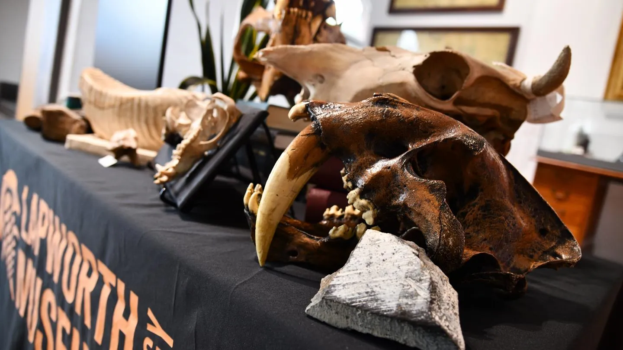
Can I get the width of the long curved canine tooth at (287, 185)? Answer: approximately 3.4 cm
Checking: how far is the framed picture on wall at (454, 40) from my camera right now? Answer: approximately 208.6 cm
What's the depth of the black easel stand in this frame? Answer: approximately 74.4 cm
